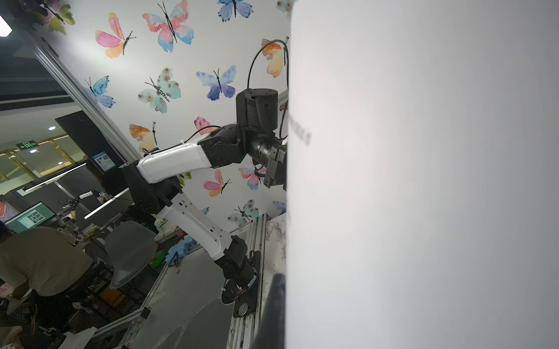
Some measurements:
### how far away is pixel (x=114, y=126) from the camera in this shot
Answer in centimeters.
Around 70.0 centimeters.

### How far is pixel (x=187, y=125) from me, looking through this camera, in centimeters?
I'd say 73.7 centimeters.

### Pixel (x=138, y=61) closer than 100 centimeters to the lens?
Yes.

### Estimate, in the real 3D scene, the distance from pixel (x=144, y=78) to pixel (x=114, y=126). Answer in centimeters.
Somewhere around 20.0 centimeters.

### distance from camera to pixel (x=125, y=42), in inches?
Roughly 24.6 inches from the viewpoint.

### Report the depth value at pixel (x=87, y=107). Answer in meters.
It's 0.650 meters away.

